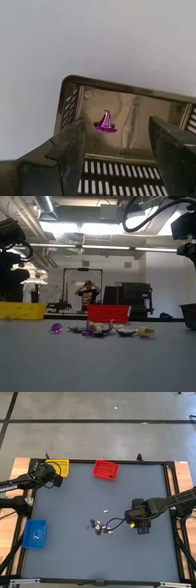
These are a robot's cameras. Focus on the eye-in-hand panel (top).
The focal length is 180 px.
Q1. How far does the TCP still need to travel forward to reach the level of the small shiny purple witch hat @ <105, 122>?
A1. 6.9 cm more.

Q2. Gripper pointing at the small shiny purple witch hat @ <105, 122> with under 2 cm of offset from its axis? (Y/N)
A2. N

